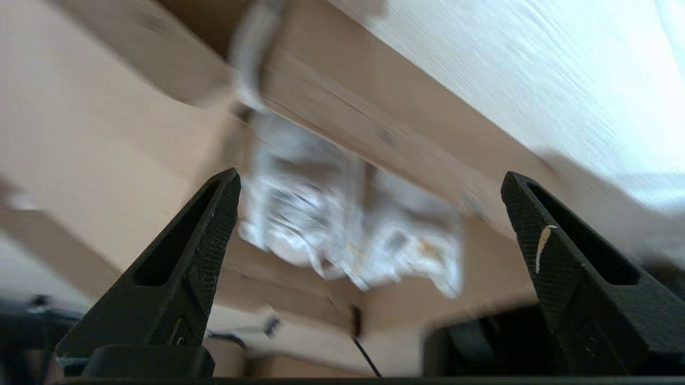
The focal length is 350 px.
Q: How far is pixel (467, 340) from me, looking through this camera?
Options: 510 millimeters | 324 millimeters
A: 510 millimeters
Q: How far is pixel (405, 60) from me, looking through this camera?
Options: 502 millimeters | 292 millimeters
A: 292 millimeters
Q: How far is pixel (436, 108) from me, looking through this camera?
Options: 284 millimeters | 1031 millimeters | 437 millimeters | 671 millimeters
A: 284 millimeters
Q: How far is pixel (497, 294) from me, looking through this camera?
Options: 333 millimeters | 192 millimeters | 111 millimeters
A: 333 millimeters
